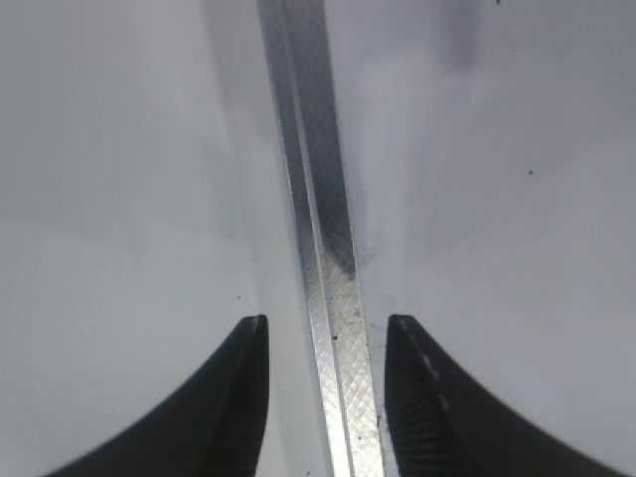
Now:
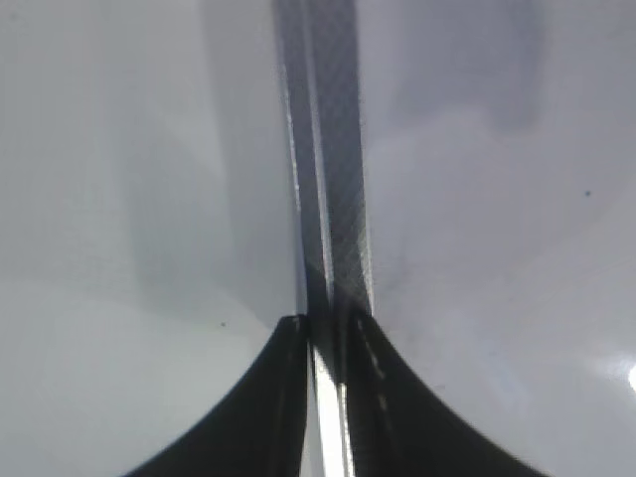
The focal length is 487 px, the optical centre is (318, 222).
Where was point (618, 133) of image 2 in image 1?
[555, 125]
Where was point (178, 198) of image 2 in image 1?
[199, 192]
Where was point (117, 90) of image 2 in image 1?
[151, 109]
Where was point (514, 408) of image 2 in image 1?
[489, 366]
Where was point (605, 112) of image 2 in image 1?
[542, 108]
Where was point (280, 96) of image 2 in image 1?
[276, 108]
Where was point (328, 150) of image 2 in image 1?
[316, 149]
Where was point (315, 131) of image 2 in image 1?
[305, 134]
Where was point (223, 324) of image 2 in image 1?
[238, 296]
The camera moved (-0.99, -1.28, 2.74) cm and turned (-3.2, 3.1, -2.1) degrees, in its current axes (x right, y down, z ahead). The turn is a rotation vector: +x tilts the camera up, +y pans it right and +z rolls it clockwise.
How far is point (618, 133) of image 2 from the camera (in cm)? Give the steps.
Match in image 1: (555, 125)
Lens distortion: small
With the camera's turn undone = (555, 125) rotated by (3.2, -3.1, 2.1) degrees = (530, 107)
Disparity in x = 530 − 618 = -88 px
Pixels from centre = 530 − 318 = 212 px
Depth = (focal length × move right − pixels from centre × move ahead) ÷ disparity = (487 × (-0.99) − 212 × 2.74) ÷ (-88) = (-482.13 − 580.88) ÷ (-88) = -1063.01 ÷ (-88) = 12.1 cm
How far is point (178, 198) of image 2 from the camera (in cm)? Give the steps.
Match in image 1: (199, 192)
Lens distortion: small
With the camera's turn undone = (199, 192) rotated by (3.2, -3.1, 2.1) degrees = (172, 159)
Disparity in y = 159 − 198 = -39 px
Pixels from centre = 159 − 222 = -63 px
Depth = (focal length × move down − pixels from centre × move ahead) ÷ disparity = (487 × (-1.28) − (-63) × 2.74) ÷ (-39) = (-623.36 − (-172.62)) ÷ (-39) = -450.74 ÷ (-39) = 11.6 cm
